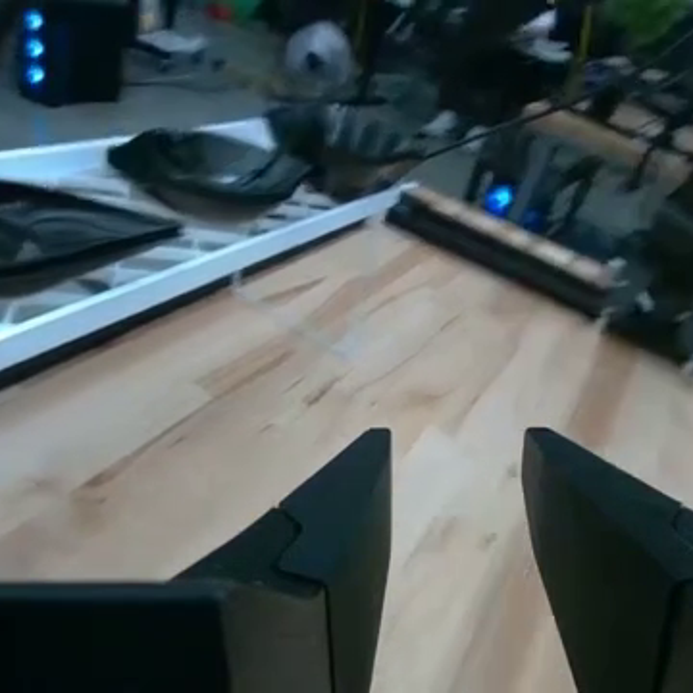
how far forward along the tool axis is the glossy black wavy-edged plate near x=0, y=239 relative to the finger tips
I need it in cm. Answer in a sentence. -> That'd be 13.9 centimetres.
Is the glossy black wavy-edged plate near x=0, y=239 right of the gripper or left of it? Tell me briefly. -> Left for the glossy black wavy-edged plate near x=0, y=239.
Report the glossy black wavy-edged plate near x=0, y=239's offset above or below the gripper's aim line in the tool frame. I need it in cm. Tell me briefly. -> Target offset 1.6 centimetres up.
